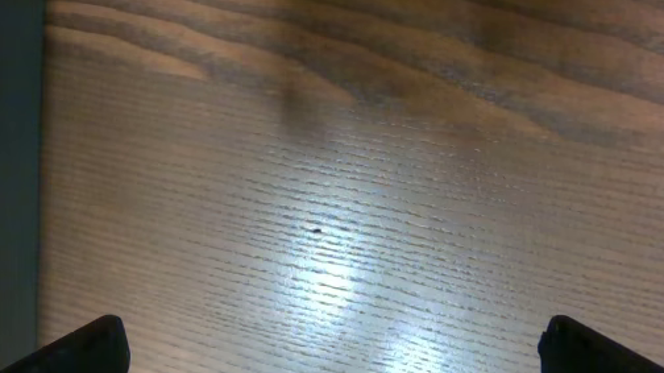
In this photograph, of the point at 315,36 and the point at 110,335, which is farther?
the point at 315,36

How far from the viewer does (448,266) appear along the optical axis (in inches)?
6.99

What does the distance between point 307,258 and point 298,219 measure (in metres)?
0.02

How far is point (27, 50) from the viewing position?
0.561ft

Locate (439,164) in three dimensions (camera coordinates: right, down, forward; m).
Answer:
(0.042, -0.009, 0.169)

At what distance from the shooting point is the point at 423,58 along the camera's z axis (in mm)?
161

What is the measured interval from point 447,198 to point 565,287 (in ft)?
0.20

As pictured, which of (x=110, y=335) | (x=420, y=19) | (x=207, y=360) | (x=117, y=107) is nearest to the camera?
(x=110, y=335)

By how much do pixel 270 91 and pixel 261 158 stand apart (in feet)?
0.09

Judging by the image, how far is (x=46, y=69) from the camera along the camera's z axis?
7.12 inches

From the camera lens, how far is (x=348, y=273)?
184 millimetres

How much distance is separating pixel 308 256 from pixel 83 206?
0.348ft

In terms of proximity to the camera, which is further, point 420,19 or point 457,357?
point 457,357

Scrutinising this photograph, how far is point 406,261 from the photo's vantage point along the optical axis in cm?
17.9

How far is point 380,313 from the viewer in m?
0.19

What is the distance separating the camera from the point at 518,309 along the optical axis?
0.18 meters

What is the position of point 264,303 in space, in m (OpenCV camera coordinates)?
(-0.031, 0.053, 0.193)

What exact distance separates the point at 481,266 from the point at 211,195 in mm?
117

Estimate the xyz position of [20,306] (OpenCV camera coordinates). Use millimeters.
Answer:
(-144, 56, 195)

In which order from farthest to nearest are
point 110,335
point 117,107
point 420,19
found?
point 117,107, point 420,19, point 110,335

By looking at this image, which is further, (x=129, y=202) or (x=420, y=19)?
(x=129, y=202)

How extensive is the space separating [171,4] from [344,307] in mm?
144

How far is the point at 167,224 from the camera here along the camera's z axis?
19.0 cm
